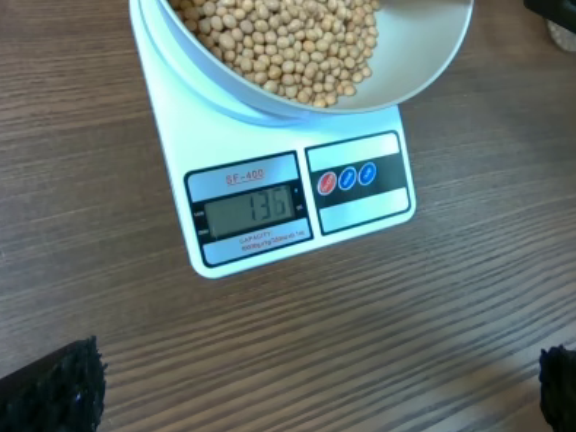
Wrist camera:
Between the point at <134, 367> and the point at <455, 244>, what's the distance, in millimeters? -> 227mm.
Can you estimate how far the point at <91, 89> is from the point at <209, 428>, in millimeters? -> 206mm.
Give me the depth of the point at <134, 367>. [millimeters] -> 274mm.
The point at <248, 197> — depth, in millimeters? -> 279mm.
